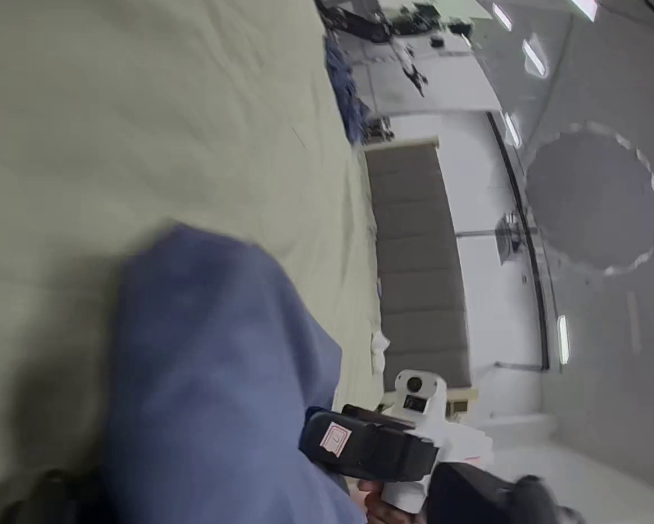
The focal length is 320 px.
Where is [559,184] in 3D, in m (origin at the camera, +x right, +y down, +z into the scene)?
(1.267, -0.480, 1.445)

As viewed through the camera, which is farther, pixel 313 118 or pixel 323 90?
pixel 323 90

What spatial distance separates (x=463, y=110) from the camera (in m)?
2.735

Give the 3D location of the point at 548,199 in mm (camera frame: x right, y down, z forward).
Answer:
(1205, -392, 1488)

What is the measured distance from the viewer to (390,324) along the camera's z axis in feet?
4.050

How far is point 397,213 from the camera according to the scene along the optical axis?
1372mm

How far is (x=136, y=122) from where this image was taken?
0.326 feet

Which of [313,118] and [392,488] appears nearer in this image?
[392,488]

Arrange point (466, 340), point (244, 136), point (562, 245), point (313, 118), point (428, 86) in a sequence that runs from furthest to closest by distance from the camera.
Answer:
point (428, 86)
point (562, 245)
point (466, 340)
point (313, 118)
point (244, 136)

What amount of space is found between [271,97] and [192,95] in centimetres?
13.7

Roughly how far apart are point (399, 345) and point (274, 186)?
1083 millimetres

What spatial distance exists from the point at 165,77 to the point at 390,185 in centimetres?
138.1

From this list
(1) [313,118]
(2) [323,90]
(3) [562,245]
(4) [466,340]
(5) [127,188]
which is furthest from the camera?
(3) [562,245]

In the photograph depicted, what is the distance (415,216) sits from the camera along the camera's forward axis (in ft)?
4.421

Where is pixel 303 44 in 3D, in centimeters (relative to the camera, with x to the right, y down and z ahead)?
(-2.9, -35.5, 44.9)

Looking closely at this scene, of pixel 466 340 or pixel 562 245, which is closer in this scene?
pixel 466 340

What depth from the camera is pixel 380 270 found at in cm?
130.9

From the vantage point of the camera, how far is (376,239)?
1.354 metres

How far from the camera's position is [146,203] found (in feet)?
0.340

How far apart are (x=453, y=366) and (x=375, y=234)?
61.0 cm

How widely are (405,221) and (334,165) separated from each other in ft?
2.808

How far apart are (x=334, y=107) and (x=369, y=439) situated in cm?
74.8

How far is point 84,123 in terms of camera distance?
0.075 m
